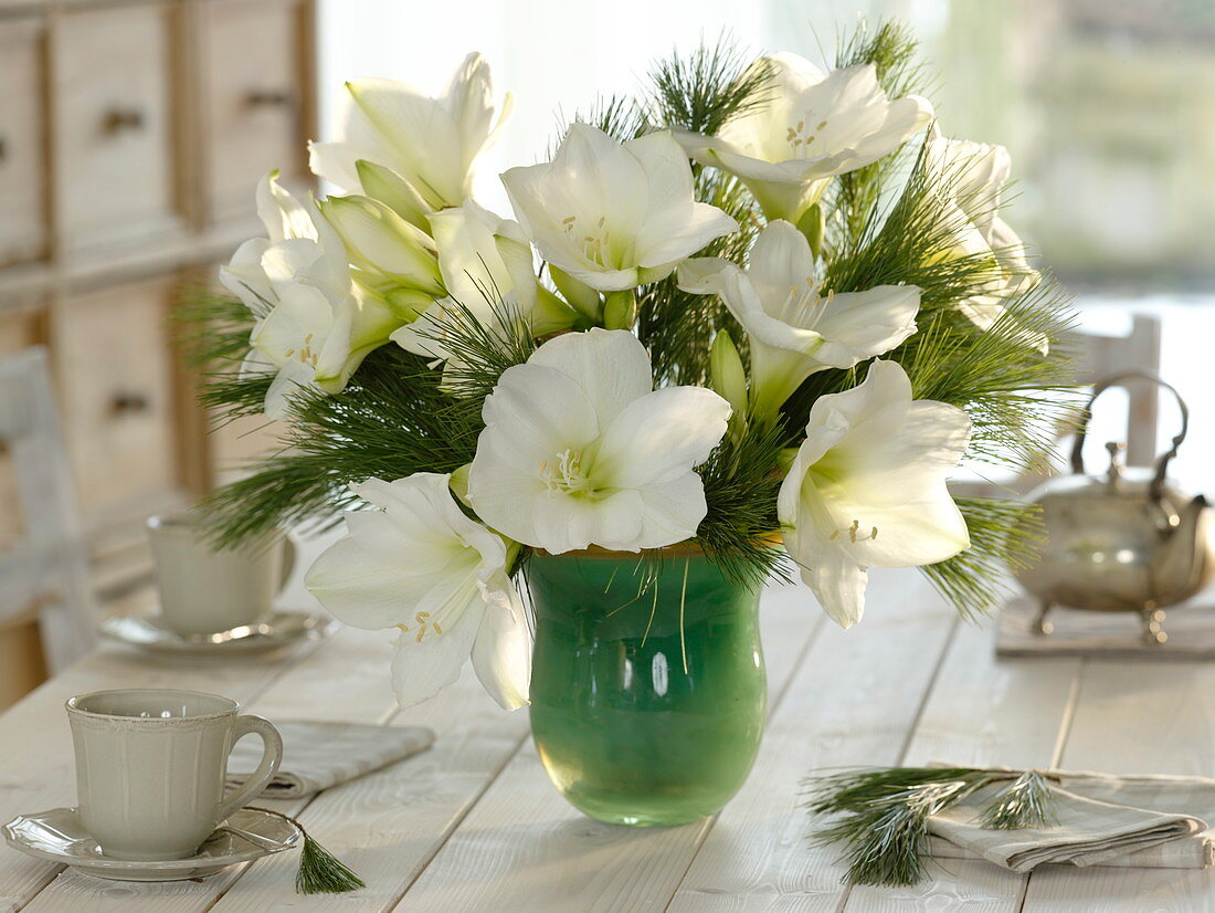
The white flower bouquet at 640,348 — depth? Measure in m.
Estimated at 1.273 metres.
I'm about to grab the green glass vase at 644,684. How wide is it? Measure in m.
roughly 0.126 metres
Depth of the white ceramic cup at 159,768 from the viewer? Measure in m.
The camera is 1.333 metres from the white ceramic cup at 159,768.
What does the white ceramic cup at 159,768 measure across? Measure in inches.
I'd estimate 4.2 inches.
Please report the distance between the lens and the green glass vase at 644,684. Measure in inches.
Its depth is about 55.4 inches.
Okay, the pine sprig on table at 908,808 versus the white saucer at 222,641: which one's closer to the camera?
the pine sprig on table
